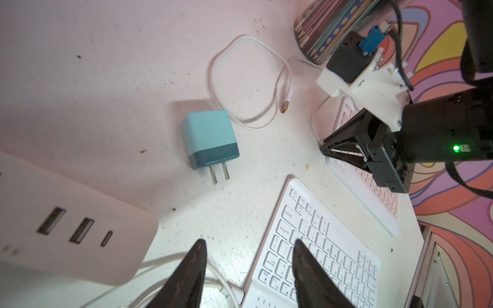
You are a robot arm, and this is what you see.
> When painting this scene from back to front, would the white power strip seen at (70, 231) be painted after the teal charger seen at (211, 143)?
Yes
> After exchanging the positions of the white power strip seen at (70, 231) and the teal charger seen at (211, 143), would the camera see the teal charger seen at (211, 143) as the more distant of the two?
No
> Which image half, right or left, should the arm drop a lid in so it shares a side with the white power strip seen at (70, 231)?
Left
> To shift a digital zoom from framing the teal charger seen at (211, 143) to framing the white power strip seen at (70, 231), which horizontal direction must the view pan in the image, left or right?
Left
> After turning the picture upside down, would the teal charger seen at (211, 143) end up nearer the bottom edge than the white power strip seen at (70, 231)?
Yes
